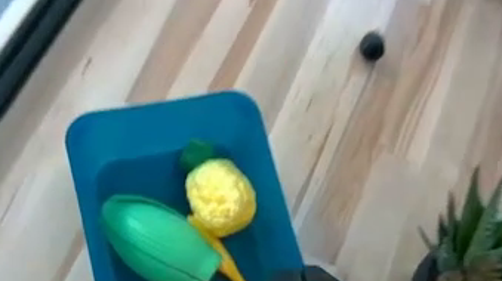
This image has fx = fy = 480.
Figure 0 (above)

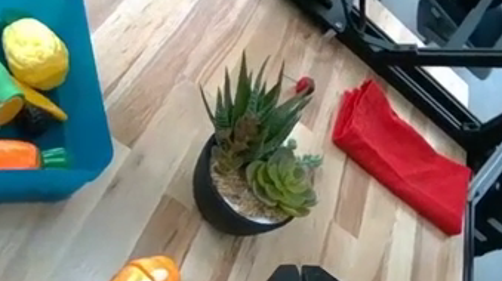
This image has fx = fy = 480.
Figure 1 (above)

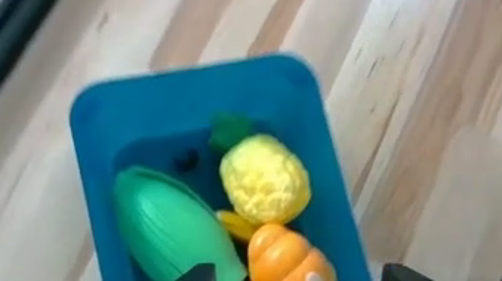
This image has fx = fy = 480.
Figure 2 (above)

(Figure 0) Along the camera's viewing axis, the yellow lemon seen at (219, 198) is three hundred twenty-three millimetres out.
